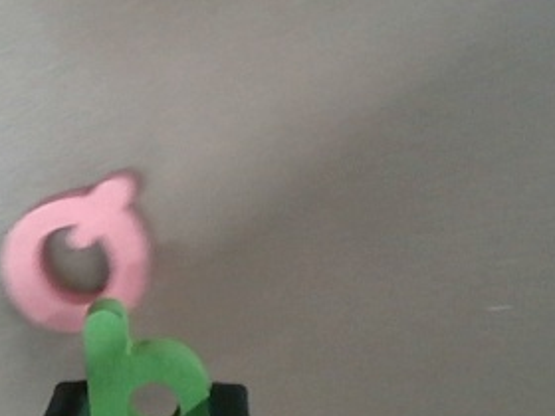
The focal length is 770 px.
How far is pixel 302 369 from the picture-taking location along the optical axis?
0.633ft

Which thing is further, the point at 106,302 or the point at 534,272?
the point at 534,272

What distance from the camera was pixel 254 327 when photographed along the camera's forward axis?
18.9 cm

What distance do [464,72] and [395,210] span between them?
3.6 centimetres

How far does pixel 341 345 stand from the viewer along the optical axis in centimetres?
19.3

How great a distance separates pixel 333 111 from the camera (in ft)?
0.59

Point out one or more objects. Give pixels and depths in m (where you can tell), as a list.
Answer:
- pink letter (76, 254): 0.180 m
- green letter (137, 391)

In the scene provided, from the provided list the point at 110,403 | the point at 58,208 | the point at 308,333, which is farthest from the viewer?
the point at 308,333

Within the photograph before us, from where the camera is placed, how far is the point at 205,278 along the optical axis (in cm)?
18.5

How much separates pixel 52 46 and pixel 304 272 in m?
0.08

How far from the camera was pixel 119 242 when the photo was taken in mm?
173

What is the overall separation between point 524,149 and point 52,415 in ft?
0.40

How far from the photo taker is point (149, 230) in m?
0.18

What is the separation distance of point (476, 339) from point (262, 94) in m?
0.08

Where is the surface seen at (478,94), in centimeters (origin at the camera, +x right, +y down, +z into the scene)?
(4.7, -2.7, 18.4)

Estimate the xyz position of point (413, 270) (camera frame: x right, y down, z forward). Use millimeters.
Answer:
(32, 15, 191)

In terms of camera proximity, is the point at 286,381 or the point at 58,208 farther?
the point at 286,381

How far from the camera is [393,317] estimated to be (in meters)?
0.19
